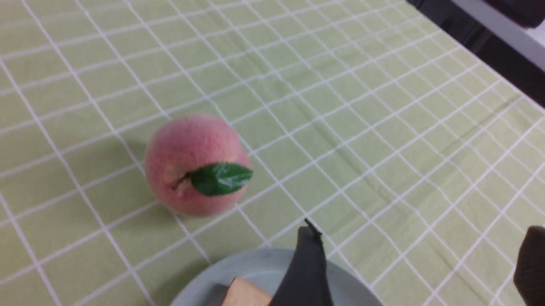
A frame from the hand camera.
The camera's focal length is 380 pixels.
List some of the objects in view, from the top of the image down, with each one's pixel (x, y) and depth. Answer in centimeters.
1. pink peach: [183, 145], 27.5 cm
2. gray plate: [266, 268], 30.2 cm

